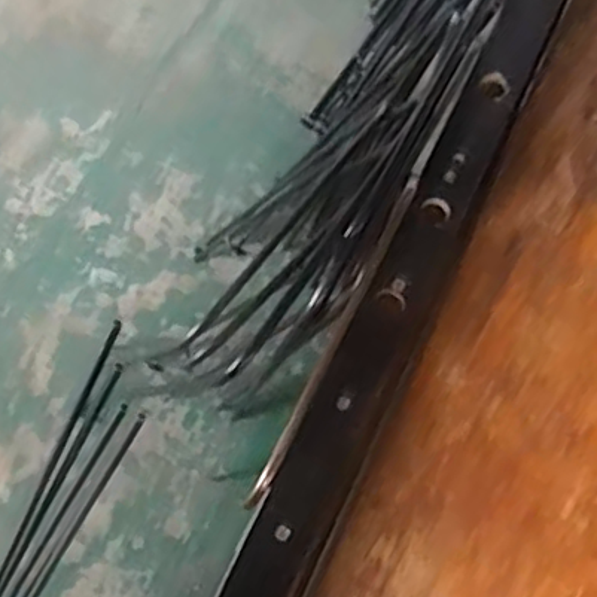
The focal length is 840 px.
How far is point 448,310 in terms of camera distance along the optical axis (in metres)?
0.75

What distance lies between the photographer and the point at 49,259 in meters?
1.59

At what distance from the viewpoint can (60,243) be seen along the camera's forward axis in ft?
5.29

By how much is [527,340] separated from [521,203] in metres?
0.13

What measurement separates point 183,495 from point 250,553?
835mm

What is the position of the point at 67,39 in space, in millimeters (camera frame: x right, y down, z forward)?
(-488, -545, 1774)

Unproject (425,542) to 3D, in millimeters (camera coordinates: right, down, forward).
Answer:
(104, 201, 689)

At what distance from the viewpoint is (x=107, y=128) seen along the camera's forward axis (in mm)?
1716

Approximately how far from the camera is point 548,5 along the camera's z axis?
0.86 m

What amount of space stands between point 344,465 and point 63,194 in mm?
1132

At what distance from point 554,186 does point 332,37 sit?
3.433 ft

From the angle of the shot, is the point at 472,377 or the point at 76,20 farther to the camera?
the point at 76,20

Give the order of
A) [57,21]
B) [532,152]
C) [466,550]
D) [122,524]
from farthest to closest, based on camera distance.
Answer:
1. [57,21]
2. [122,524]
3. [532,152]
4. [466,550]

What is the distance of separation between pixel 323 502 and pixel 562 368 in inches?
9.40

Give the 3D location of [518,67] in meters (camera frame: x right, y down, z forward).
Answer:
(0.211, -0.222, 0.838)

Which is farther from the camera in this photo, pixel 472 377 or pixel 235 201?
pixel 235 201

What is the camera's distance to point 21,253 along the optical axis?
159.2 cm

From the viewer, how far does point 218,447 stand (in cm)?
149.9

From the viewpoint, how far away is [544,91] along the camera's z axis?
83.0 cm

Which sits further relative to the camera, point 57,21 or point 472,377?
point 57,21

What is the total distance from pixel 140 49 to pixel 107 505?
3.093 ft

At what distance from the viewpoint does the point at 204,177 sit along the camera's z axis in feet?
5.53

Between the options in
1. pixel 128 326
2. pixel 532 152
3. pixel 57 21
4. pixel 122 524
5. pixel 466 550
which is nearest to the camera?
pixel 466 550
